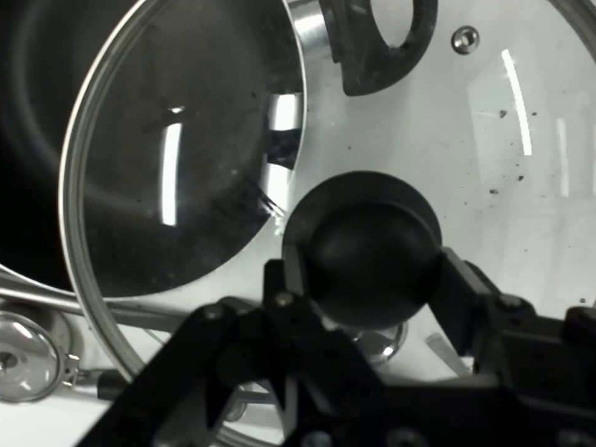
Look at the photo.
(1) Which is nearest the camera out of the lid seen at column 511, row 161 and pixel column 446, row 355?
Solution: In the comparison between the lid seen at column 511, row 161 and pixel column 446, row 355, the closer to the camera is the lid seen at column 511, row 161.
